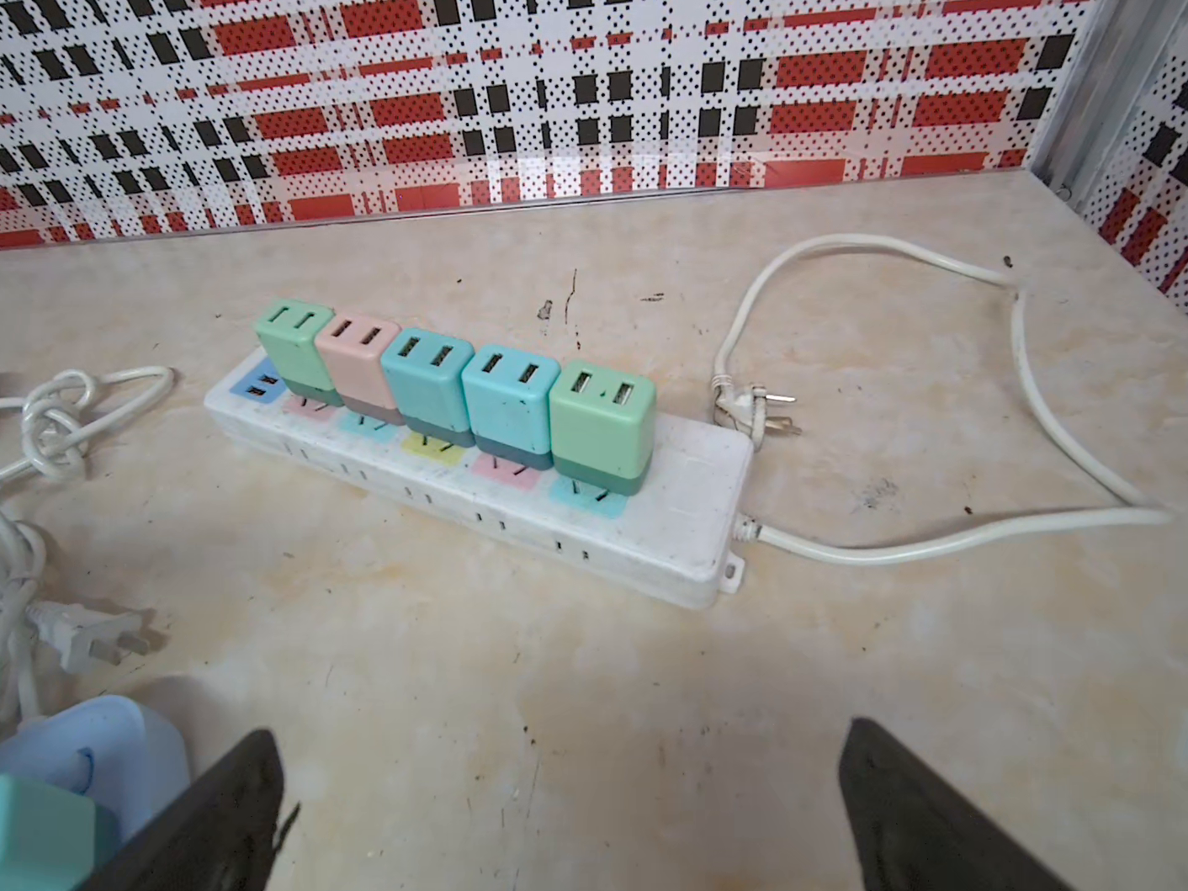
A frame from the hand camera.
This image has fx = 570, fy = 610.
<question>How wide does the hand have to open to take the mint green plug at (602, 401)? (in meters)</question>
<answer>0.043</answer>
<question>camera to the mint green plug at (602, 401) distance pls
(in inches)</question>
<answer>8.8</answer>
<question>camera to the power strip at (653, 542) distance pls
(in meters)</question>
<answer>0.234</answer>
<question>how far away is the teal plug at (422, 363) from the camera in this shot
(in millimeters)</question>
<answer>253</answer>
